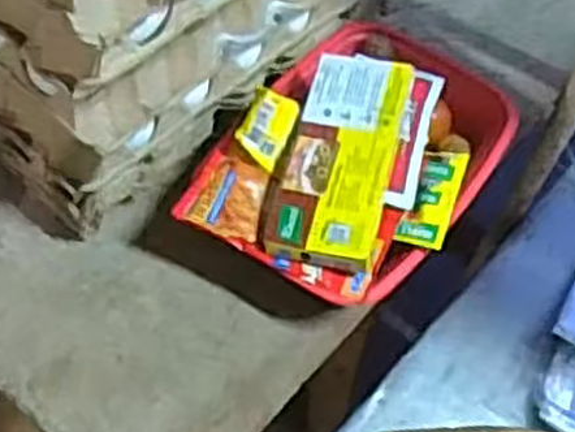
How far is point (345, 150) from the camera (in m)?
0.566
